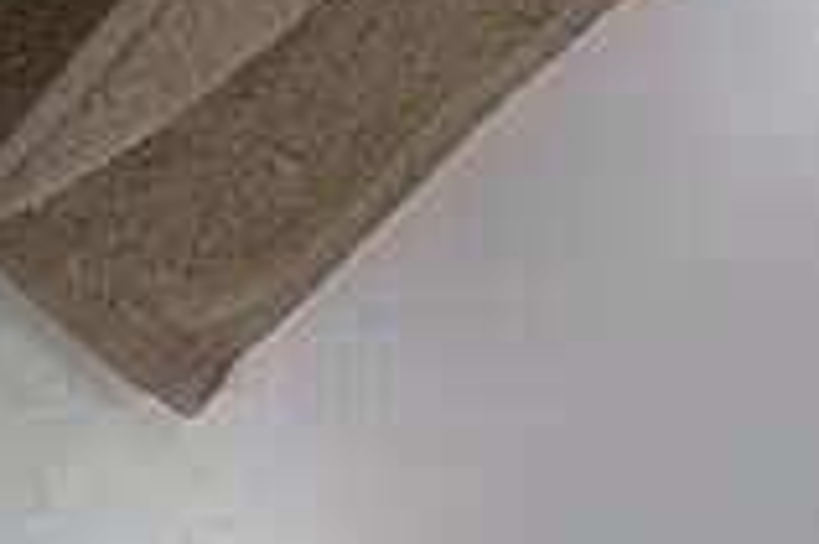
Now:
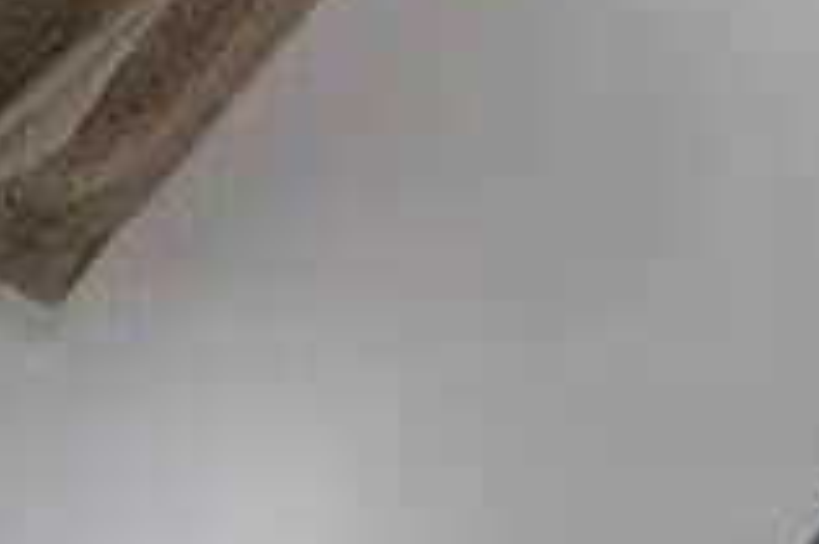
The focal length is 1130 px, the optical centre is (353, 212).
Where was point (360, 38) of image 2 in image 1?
[472, 246]
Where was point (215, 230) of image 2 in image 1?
[330, 397]
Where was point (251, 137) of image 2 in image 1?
[371, 322]
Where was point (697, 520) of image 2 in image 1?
out of view
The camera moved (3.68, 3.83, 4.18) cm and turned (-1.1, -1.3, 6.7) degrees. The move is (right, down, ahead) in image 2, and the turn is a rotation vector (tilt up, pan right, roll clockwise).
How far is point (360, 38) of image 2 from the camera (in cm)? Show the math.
Match in image 1: (472, 246)
Lens distortion: small
With the camera's turn undone = (472, 246) rotated by (1.1, 1.3, -6.7) degrees = (500, 209)
Parallax in y = 209 - 38 = 171 px
Pixels from centre = 209 - 212 = -3 px
Depth = (focal length * move down - pixels from centre * move ahead) / parallax = (1130 * 3.83 - (-3) * 4.18) / 171 = (4327.9 - (-12.54)) / 171 = 4340.44 / 171 = 25.4 cm
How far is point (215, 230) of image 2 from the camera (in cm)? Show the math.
Match in image 1: (330, 397)
Lens distortion: small
With the camera's turn undone = (330, 397) rotated by (1.1, 1.3, -6.7) degrees = (376, 375)
Parallax in x = 376 - 215 = 161 px
Pixels from centre = 376 - 353 = 23 px
Depth = (focal length * move right - pixels from centre * move ahead) / parallax = (1130 * 3.68 - 23 * 4.18) / 161 = (4158.4 - 96.14) / 161 = 4062.26 / 161 = 25.2 cm
